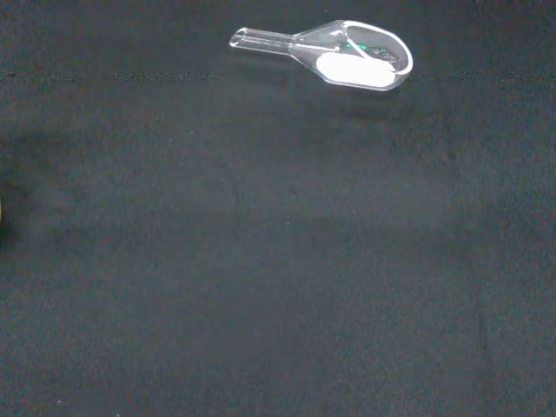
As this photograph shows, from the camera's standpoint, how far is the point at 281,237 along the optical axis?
0.263 metres

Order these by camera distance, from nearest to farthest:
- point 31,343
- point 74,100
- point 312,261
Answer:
point 31,343, point 312,261, point 74,100

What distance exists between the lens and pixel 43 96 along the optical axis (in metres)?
0.292

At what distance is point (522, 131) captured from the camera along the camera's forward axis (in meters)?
0.313

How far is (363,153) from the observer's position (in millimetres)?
294

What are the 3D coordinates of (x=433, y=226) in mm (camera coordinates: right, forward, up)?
(79, 275, -9)

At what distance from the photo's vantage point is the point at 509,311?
255mm

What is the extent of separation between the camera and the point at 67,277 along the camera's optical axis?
24.2cm

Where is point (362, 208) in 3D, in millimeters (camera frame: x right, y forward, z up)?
(43, 276, 0)

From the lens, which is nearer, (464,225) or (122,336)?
(122,336)

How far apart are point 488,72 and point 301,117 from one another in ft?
0.419

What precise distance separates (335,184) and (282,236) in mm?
43

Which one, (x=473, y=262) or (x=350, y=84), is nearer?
(x=473, y=262)

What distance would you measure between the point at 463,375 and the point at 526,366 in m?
0.031

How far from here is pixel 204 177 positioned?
0.276m

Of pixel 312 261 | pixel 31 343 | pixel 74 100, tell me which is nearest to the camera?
pixel 31 343

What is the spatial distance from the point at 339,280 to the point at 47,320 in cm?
13.2

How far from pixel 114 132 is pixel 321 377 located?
6.51 inches

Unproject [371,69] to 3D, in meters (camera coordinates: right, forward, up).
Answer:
(0.053, 0.312, 0.082)

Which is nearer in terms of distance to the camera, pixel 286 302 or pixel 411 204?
pixel 286 302

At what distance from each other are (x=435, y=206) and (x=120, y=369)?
0.174 metres

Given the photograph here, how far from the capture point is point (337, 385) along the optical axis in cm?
23.0

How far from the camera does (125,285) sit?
0.243 meters
